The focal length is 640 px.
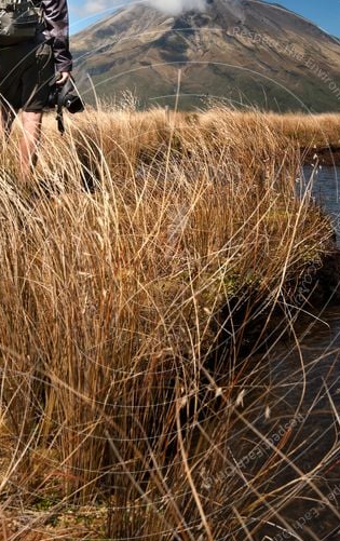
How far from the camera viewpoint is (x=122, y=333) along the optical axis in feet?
7.39

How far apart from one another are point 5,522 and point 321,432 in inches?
66.2

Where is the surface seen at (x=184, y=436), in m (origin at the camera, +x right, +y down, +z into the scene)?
(0.05, 0.64, 2.51)

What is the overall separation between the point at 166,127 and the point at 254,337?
4.76 metres

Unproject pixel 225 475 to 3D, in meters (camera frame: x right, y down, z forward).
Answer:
(0.17, 0.61, 1.94)

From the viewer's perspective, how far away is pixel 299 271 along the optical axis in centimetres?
458

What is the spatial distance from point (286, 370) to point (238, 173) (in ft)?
6.16

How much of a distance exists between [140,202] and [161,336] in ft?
2.72

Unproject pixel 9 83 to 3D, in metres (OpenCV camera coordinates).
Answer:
(-1.13, -1.32, 4.52)

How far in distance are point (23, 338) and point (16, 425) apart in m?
0.31

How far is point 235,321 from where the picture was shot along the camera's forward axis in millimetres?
3885

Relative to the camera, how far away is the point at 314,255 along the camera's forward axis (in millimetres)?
4726

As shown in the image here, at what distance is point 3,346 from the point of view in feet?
7.64

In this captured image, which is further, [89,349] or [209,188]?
[209,188]

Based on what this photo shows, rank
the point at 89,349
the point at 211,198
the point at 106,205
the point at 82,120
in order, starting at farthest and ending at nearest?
the point at 82,120 → the point at 211,198 → the point at 106,205 → the point at 89,349

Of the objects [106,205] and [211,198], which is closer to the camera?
[106,205]

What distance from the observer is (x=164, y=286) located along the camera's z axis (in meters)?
2.74

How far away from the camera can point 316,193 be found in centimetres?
812

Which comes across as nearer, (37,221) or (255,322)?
(37,221)

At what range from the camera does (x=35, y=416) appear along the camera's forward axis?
2.30 meters

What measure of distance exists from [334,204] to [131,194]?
451 cm

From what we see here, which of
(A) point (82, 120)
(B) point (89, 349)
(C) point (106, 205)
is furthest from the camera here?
(A) point (82, 120)

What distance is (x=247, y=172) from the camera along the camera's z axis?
513 cm
